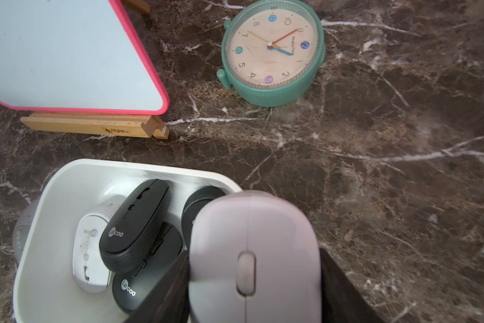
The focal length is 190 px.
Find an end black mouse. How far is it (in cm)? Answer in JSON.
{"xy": [133, 228], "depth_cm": 20.1}
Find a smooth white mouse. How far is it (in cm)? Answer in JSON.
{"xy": [254, 256], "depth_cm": 7.3}
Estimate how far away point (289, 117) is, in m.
0.248
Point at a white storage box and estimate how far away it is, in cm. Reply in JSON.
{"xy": [49, 299], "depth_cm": 20.8}
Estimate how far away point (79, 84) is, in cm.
21.2
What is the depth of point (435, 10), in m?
0.240
